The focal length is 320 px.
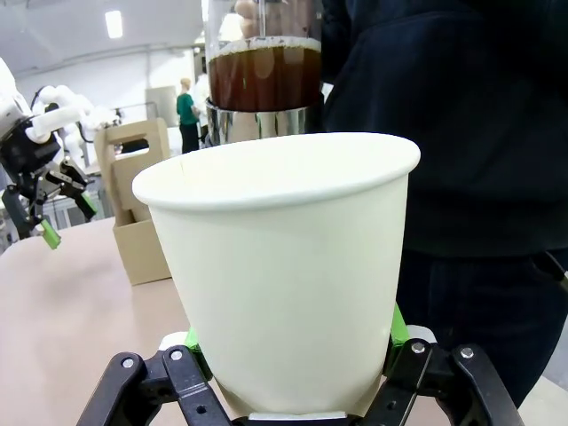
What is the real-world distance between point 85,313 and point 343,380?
40.0 centimetres

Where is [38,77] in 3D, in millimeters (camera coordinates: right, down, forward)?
(-4698, -2761, 4468)

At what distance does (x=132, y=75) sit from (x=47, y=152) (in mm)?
6184

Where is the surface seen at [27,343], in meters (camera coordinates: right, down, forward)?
(-0.323, 0.153, 0.293)

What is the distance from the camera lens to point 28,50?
3143mm

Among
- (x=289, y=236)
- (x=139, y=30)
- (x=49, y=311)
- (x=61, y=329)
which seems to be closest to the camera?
(x=289, y=236)

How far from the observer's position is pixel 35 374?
0.247 m

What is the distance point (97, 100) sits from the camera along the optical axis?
514.3 centimetres

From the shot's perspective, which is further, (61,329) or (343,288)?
(61,329)

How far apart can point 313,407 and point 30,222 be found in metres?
0.417

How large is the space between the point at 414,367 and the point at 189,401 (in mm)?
67

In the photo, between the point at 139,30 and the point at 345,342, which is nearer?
the point at 345,342

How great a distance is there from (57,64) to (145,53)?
1792mm

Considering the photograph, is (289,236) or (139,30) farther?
(139,30)

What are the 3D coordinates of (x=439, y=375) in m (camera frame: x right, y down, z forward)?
(0.048, 0.048, 0.085)

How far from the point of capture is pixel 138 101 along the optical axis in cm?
547.9

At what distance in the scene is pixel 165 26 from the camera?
412.7 centimetres

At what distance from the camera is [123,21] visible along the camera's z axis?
3.420 metres

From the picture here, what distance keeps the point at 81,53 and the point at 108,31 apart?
49.90 inches

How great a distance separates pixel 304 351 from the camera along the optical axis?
0.258 ft

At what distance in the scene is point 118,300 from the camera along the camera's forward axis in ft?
1.299

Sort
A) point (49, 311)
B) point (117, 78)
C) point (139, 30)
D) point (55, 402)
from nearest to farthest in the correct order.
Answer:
point (55, 402), point (49, 311), point (139, 30), point (117, 78)

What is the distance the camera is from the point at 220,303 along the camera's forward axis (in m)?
0.075
